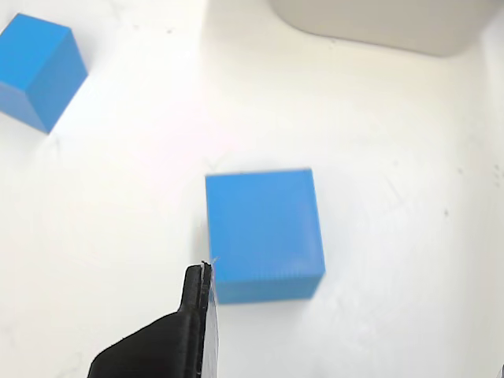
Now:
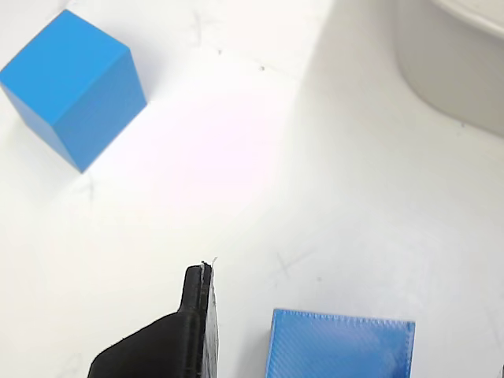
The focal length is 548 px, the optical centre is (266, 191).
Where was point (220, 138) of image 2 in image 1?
[147, 86]
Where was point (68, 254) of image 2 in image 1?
[47, 193]
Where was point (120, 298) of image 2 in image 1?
[92, 214]
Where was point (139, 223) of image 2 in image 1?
[97, 158]
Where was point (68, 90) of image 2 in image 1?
[31, 66]
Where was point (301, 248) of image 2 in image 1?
[221, 149]
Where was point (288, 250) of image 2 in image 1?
[212, 152]
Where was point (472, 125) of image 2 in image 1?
[341, 39]
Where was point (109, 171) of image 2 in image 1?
[68, 127]
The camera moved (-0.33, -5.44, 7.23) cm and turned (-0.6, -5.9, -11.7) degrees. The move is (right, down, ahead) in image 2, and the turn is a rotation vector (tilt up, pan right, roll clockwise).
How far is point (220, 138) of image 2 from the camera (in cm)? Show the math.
In image 1: (147, 86)
Lens distortion: too large to triangulate
Depth by eye ≈ 26.3 cm
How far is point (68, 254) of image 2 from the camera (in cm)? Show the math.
In image 1: (47, 193)
Lens distortion: too large to triangulate
Depth by eye ≈ 23.6 cm
